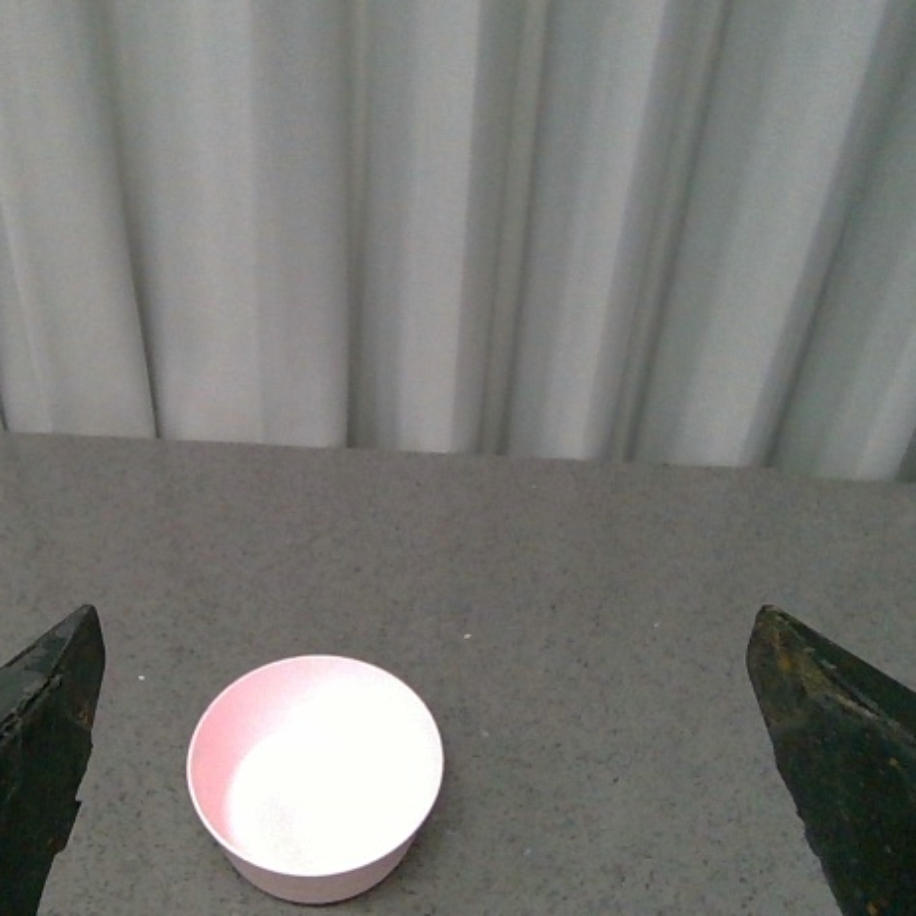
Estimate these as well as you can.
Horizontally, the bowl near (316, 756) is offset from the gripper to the left.
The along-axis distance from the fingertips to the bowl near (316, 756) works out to 21 centimeters.
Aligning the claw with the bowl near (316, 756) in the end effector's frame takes 3 centimeters left and 29 centimeters down.
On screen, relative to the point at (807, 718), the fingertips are higher.
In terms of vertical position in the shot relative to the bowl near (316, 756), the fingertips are further up.
